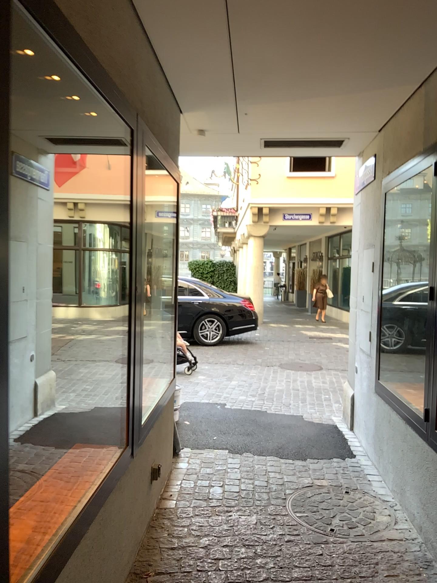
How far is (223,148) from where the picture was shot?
429 centimetres

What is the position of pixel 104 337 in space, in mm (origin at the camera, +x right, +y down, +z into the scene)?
(-541, 223, 2295)

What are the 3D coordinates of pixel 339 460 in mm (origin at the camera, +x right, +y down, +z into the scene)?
(950, 1350, 3863)

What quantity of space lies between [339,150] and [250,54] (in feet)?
7.25

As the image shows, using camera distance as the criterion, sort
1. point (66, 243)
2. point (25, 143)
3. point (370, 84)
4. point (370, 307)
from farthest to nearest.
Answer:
1. point (370, 307)
2. point (370, 84)
3. point (66, 243)
4. point (25, 143)

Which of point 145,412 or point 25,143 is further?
point 145,412

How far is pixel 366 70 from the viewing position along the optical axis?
2691 millimetres

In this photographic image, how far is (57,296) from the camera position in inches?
88.7

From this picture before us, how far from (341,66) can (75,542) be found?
255 centimetres

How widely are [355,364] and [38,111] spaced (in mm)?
3366

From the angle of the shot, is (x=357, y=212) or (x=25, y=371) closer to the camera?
(x=25, y=371)

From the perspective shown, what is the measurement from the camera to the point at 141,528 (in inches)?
104

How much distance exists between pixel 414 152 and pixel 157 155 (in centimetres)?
162

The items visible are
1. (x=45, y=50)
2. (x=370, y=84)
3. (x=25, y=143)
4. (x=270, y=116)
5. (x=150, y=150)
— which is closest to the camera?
(x=45, y=50)

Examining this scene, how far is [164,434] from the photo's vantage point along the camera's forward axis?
3.24m

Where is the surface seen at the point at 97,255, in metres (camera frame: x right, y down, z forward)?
(-0.56, -0.16, 2.25)

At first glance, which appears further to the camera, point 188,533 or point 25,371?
point 188,533

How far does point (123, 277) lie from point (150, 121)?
91 centimetres

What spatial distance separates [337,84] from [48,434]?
8.07ft

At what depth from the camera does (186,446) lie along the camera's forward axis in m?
4.06

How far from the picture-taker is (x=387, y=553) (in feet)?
8.48

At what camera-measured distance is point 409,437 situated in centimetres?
295

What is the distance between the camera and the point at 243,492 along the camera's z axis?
3.26 metres
